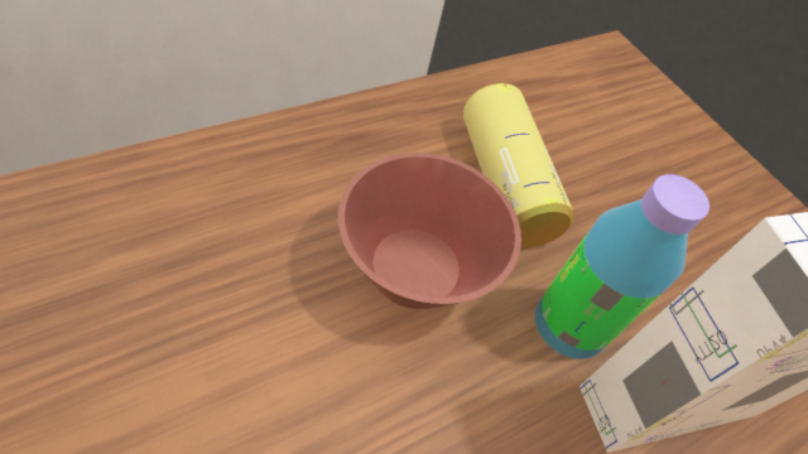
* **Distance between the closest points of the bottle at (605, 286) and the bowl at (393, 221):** 3.1 cm
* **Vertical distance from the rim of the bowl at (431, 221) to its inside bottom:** 5.4 cm
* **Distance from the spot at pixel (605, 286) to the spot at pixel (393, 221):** 16.0 cm
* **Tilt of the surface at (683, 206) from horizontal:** 0°
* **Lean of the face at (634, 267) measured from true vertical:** 26°
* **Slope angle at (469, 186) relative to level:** 66°
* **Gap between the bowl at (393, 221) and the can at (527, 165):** 1.5 cm
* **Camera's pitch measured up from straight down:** 37°
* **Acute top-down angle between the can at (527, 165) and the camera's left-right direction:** 79°
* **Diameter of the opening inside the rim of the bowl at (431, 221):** 11.2 cm
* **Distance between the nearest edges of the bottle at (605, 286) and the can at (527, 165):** 3.7 cm
